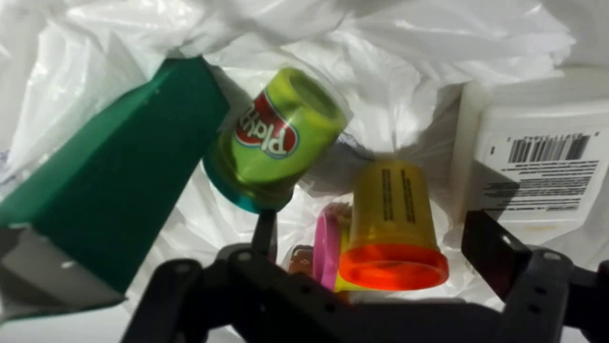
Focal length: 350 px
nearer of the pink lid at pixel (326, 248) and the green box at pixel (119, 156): The green box.
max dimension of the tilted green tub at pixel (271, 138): 0.066m.
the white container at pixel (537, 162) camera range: 0.146m.
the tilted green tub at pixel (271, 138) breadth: 0.038m.
